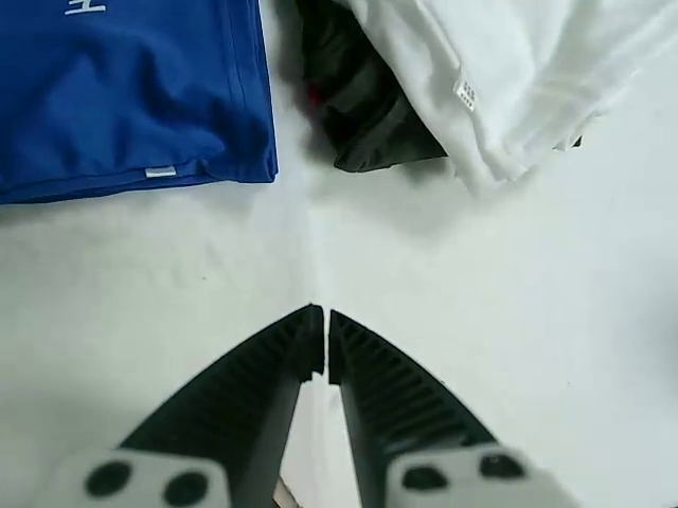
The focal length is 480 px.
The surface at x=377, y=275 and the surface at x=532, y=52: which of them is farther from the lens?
the surface at x=377, y=275
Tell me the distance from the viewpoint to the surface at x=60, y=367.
around 238 mm
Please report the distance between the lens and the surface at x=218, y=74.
around 246 mm
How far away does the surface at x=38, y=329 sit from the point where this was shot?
around 237 mm
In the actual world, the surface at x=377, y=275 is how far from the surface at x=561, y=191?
around 133 mm
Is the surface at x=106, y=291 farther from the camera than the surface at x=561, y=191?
nope
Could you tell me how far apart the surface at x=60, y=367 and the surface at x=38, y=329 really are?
around 22 mm
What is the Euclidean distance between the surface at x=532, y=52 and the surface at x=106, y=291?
around 245 mm
